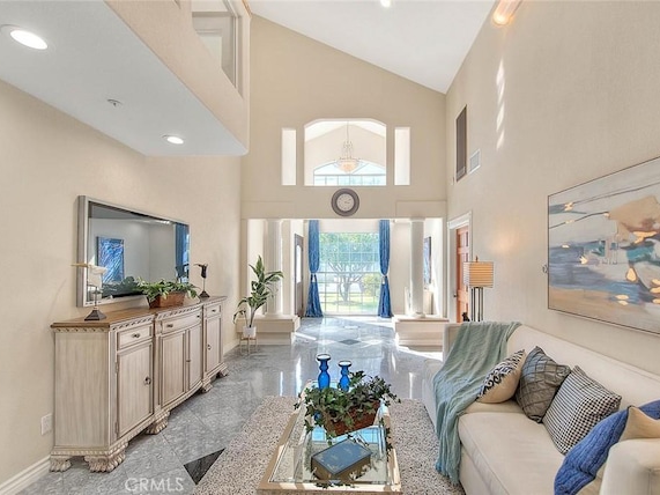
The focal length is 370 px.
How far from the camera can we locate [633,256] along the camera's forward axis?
1.91 meters

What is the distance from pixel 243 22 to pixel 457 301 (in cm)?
481

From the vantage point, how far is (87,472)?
2.52 meters

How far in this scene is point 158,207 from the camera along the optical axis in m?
3.90

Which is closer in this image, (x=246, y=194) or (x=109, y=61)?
(x=109, y=61)

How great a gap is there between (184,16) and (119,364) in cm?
242

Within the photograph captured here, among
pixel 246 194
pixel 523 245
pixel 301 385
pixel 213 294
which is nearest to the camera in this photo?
pixel 523 245

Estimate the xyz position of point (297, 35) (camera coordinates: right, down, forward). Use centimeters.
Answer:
(-56, -373, 648)

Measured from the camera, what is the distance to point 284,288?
7.96 meters

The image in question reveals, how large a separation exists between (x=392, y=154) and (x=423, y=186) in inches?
31.1

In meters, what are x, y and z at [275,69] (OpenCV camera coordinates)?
(-0.96, -3.13, 6.51)

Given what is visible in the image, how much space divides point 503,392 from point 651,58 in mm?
2035

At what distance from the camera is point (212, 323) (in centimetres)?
431

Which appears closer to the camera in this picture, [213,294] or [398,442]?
[398,442]

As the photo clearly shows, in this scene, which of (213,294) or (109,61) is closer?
(109,61)

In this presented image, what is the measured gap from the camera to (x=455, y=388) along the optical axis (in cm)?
268

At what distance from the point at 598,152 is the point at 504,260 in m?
1.65

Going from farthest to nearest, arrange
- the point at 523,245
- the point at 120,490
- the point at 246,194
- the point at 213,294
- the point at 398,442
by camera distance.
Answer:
the point at 246,194 > the point at 213,294 > the point at 523,245 > the point at 398,442 > the point at 120,490

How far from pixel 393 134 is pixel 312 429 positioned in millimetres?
5487

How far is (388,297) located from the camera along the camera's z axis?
31.4 ft

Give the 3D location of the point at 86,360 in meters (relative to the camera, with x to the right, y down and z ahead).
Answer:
(-1.69, 0.78, 2.57)

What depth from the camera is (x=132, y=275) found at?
3400 millimetres

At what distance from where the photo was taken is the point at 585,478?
1.34 metres
